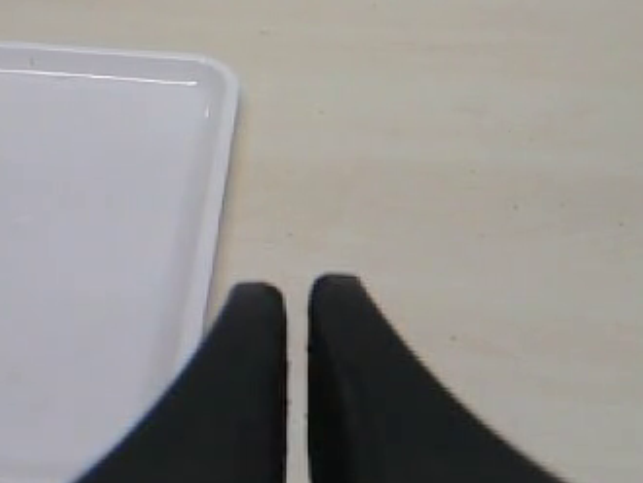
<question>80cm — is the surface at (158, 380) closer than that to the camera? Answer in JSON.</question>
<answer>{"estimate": true}</answer>
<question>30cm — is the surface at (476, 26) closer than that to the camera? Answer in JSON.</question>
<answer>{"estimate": false}</answer>
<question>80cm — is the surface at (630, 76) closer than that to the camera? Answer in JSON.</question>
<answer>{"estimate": true}</answer>
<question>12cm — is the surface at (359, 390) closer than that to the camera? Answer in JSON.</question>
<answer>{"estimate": true}</answer>
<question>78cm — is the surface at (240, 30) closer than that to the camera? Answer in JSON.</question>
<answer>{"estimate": true}</answer>
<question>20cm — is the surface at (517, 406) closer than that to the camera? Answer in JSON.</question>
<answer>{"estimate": false}</answer>
